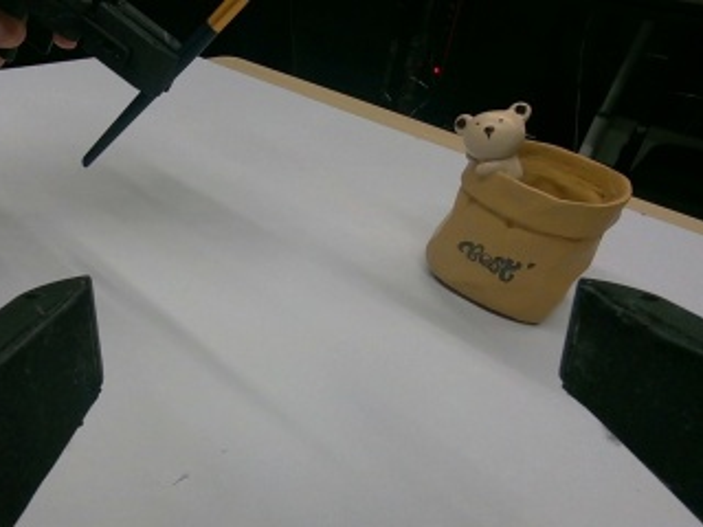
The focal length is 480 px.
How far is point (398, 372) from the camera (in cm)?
22.8
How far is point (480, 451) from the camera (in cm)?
19.7
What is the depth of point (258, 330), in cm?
24.3
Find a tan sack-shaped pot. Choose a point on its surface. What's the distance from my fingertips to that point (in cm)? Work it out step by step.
Where the fingertips would meet: at (326, 290), depth ≈ 11.2 cm
Tan sack-shaped pot: at (515, 242), depth ≈ 23.7 cm
Ahead = object depth - fingertip depth = 23.7 - 11.2 = 12.5 cm
Right of the fingertips ≈ 10.4 cm
Down from the fingertips ≈ -1.7 cm
Distance = √(ahead² + right² + down²) = √(12.5² + 10.4² + (-1.7)²) = 16.3 cm
